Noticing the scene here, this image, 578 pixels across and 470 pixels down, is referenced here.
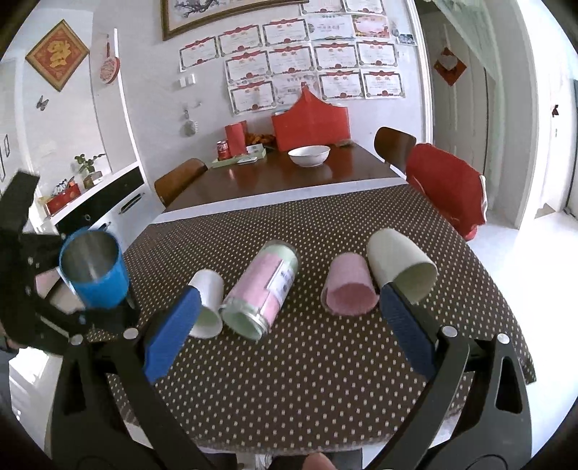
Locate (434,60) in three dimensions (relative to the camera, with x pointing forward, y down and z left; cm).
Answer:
(145.1, -168.3, -148.3)

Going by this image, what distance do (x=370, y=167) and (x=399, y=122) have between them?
2.620ft

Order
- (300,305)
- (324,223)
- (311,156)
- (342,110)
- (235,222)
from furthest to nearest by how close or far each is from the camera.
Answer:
(342,110), (311,156), (235,222), (324,223), (300,305)

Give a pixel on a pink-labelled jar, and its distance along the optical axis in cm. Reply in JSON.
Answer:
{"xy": [261, 289], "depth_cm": 26.0}

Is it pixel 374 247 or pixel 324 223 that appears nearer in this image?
pixel 374 247

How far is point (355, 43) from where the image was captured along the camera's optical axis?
0.980m

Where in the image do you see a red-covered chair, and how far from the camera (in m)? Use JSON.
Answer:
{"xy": [446, 188], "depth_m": 0.534}

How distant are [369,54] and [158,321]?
60.21 inches

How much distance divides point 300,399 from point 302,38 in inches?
60.02

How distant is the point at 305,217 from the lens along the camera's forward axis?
0.510 m

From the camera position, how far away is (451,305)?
236 mm

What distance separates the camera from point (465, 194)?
438 millimetres

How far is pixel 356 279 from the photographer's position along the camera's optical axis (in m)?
0.249

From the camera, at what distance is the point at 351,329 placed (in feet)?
0.833

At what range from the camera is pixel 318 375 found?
0.208 meters

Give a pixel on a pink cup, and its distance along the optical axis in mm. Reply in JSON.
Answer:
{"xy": [348, 287], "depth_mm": 260}

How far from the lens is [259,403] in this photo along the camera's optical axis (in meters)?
0.184

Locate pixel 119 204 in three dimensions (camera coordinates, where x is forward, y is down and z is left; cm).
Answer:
(116.1, -13.3, 113.8)

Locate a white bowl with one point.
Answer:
(309,155)

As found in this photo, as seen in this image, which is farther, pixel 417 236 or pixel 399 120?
pixel 399 120

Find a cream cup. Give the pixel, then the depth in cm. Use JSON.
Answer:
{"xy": [399, 267], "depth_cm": 23.5}

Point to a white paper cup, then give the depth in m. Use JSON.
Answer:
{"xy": [206, 302], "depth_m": 0.255}

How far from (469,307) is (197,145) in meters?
1.567
